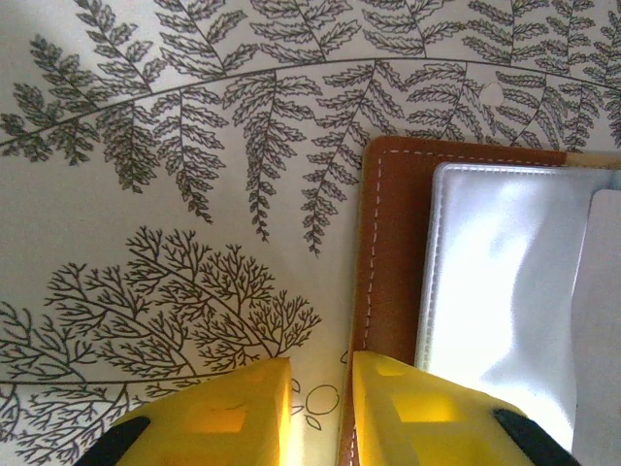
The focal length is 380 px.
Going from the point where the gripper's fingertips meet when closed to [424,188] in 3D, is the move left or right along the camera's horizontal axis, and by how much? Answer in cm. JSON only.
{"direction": "right", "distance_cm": 2.5}

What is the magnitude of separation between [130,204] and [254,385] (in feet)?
0.14

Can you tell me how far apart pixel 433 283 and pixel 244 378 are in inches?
1.98

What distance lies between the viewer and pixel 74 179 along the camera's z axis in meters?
0.07

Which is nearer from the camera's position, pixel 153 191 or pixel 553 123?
pixel 153 191

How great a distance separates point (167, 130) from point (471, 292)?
0.08m

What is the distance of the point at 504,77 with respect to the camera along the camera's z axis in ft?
0.31

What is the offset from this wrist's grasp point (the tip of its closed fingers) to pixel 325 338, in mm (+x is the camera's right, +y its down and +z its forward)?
(1, -8, 1)

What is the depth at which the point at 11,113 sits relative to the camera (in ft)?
0.22

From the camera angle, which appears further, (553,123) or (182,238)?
(553,123)

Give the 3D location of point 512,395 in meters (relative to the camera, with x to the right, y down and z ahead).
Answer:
(0.058, 0.047, 0.109)

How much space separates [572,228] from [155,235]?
0.11 meters

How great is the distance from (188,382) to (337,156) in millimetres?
62

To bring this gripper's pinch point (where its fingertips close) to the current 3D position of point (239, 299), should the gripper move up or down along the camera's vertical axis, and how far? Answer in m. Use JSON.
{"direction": "up", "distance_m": 0.019}

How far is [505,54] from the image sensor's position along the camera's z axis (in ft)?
0.31

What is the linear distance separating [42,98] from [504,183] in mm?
101

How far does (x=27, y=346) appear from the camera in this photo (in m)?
0.07

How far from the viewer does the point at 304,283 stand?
90mm

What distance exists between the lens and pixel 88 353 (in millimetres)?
78

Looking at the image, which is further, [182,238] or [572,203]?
[572,203]

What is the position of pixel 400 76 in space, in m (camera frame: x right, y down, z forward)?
(0.020, -0.036, 0.087)

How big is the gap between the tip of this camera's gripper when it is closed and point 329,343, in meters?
0.007

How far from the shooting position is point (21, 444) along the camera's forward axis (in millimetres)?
78

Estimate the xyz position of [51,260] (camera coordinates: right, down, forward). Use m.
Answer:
(-0.051, 0.005, 0.073)

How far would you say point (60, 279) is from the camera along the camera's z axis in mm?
74
